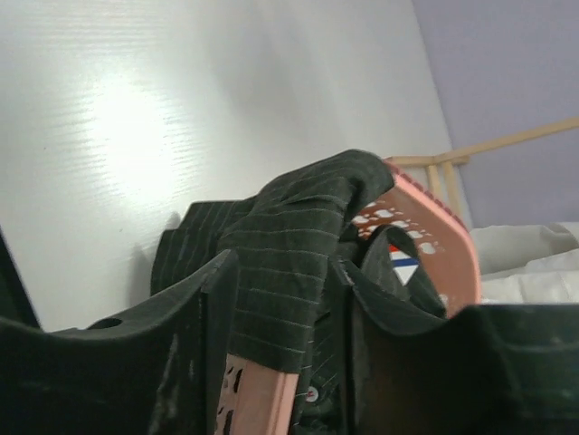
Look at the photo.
- By what amount is the spot at pixel (524, 180) deeper than the spot at pixel (245, 317), in mm? Number only.
= 452
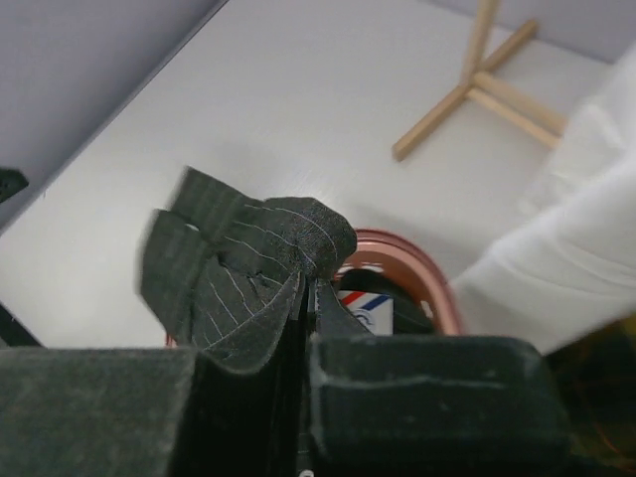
- By what amount is the spot at pixel (137, 226) deeper than the spot at pixel (40, 455), in mm? Number only.
= 486
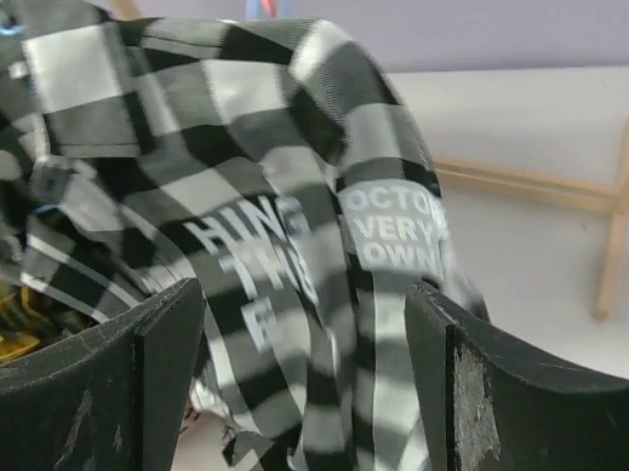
- By what amount is the spot at pixel (304, 24) deeper than the spot at pixel (475, 327), in mm? Number only.
= 129
